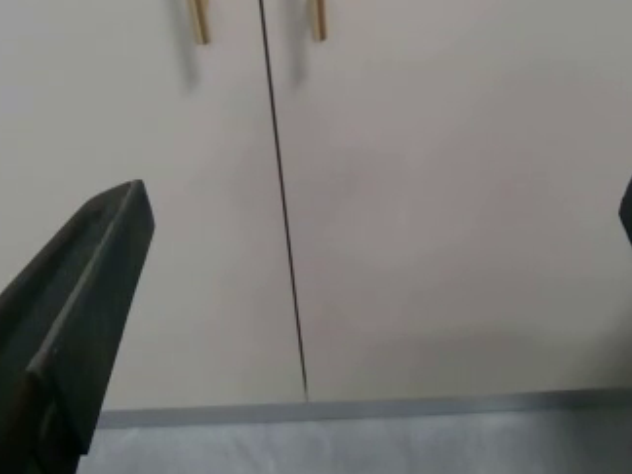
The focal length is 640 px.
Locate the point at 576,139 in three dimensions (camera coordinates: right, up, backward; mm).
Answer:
(220, 83, -528)

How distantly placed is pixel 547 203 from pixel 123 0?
0.392 meters

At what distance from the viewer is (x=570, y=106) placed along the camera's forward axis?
1.662ft

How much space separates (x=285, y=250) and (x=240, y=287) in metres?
0.067

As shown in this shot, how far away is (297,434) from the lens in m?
0.858

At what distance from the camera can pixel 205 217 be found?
57.8 cm

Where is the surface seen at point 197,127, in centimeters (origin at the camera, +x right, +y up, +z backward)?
(-9.5, 8.8, -51.6)

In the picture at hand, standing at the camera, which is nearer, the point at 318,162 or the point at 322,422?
the point at 318,162

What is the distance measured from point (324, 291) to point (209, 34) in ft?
0.938

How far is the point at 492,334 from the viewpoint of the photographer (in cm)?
69.5

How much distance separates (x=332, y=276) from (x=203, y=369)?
204 millimetres

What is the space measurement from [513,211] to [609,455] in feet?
1.415

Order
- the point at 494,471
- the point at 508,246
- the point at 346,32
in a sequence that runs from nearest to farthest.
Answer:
1. the point at 346,32
2. the point at 508,246
3. the point at 494,471

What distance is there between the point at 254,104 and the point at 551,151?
253 mm

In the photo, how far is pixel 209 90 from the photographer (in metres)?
0.495

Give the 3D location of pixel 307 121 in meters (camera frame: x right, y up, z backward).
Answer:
(-0.007, 0.094, -0.515)

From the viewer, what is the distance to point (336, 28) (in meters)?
0.463

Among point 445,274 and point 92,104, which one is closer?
point 92,104

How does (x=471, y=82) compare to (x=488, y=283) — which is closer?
(x=471, y=82)

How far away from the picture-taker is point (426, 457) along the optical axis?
825mm

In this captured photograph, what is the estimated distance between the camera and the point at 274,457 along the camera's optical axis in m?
0.840

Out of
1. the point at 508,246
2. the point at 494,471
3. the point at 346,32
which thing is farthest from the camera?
the point at 494,471

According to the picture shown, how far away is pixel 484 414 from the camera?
2.813 ft
